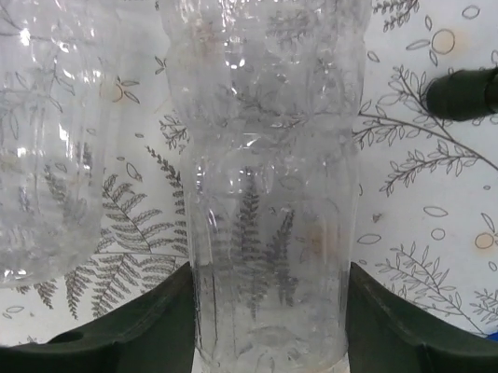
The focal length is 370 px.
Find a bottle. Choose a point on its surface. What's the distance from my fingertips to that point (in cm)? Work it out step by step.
Where the fingertips would meet: pixel (272, 269), depth: about 14.9 cm
Bottle: pixel (264, 69), depth: about 14.5 cm
Ahead = object depth - fingertip depth = 14.5 - 14.9 = -0.4 cm
Right of the fingertips: about -0.3 cm
Down from the fingertips: about -8.0 cm
Straight-line distance = sqrt(ahead^2 + right^2 + down^2) = sqrt((-0.4)^2 + (-0.3)^2 + (-8.0)^2) = 8.0 cm
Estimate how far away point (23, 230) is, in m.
0.17
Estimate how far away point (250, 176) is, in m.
0.15
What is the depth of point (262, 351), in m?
0.16
